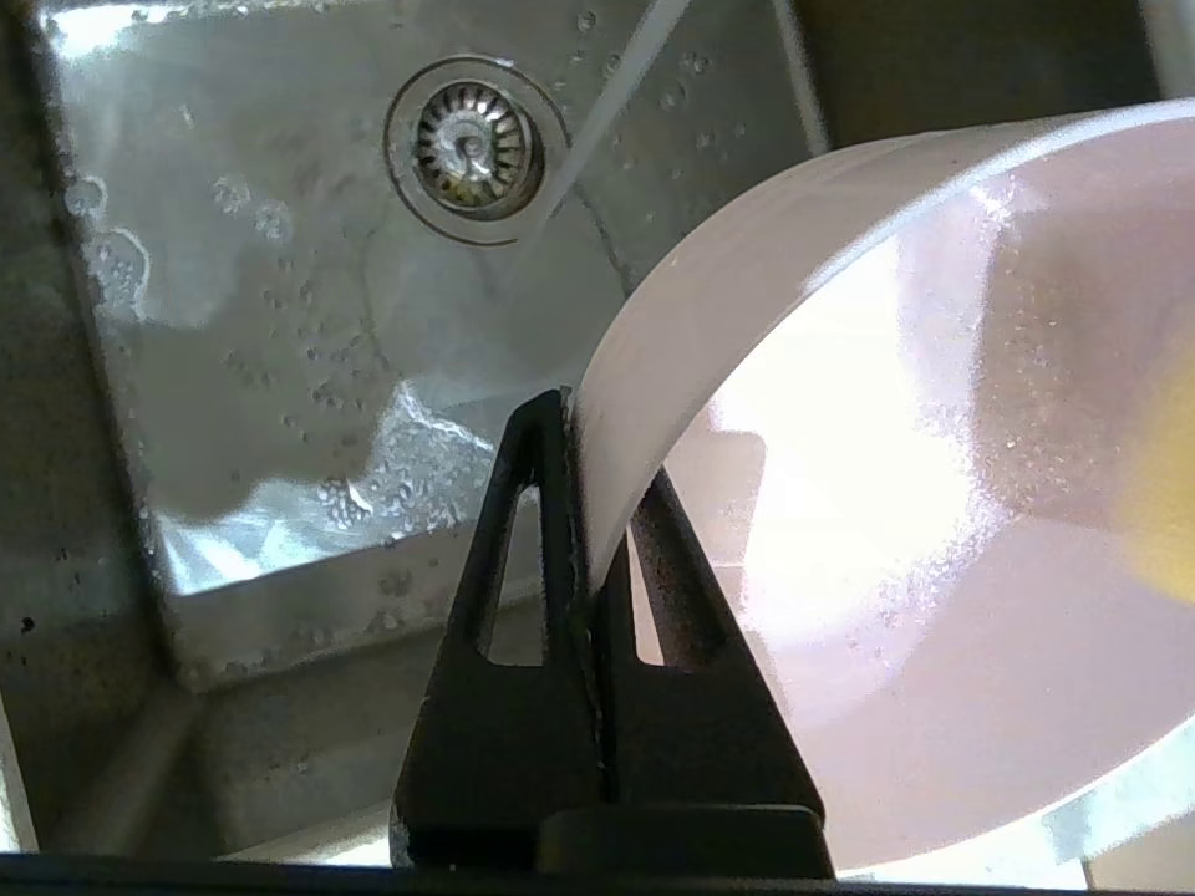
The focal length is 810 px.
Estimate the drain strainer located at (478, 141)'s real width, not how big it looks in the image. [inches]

Approximately 4.0 inches

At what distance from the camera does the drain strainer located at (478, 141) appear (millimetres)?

Approximately 502 millimetres

